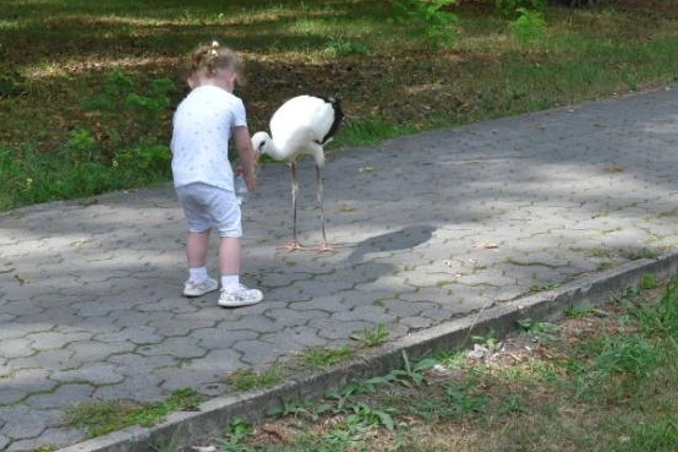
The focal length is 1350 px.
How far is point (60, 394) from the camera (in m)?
4.555
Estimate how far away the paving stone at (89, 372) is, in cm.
477.3
